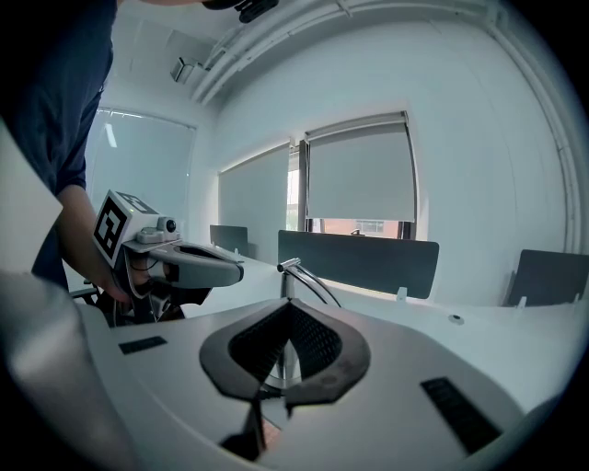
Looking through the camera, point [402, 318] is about 14 in away.
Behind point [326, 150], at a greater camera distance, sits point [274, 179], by 9 in.
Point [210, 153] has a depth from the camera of 64 in.
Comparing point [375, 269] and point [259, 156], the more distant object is point [259, 156].
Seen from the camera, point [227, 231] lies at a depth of 49 in.
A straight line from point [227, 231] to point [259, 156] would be 31 in long.
